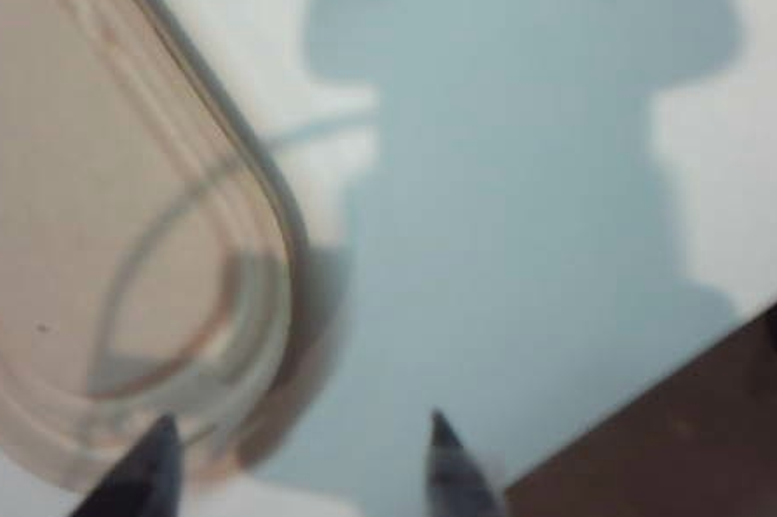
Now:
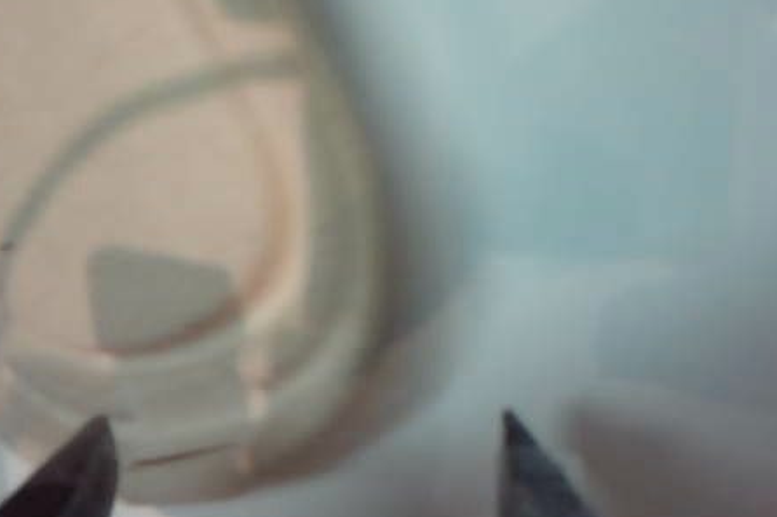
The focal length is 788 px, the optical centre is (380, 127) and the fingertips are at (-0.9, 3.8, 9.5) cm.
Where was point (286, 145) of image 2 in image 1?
[234, 227]
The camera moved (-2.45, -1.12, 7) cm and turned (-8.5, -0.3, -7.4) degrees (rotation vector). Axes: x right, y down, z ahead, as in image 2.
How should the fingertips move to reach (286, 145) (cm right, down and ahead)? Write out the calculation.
Same point in image 1: (234, 227)
Lens distortion: small
With the camera's turn undone = (234, 227) rotated by (8.5, 0.3, 7.4) degrees = (235, 91)
Parallax in y = 91 - 145 = -54 px
Pixels from centre = 91 - 127 = -36 px
Depth = (focal length * move down - pixels from centre * move ahead) / parallax = (788 * (-1.12) - (-36) * 7) / (-54) = (-882.56 - (-252)) / (-54) = -630.56 / (-54) = 11.7 cm
Right of the camera = (x - centre x) * depth / focal length = (286 - 380) * 11.7 / 788 = -1.4 cm
Down from the camera = (y - centre y) * depth / focal length = (145 - 127) * 11.7 / 788 = 0.3 cm
Offset = (right, down, depth) - fingertips = (-1.4, 0.3, 11.7) - (-0.9, 3.8, 9.5) = (-0.5, -3.5, 2.2) cm
Between the fingers? no
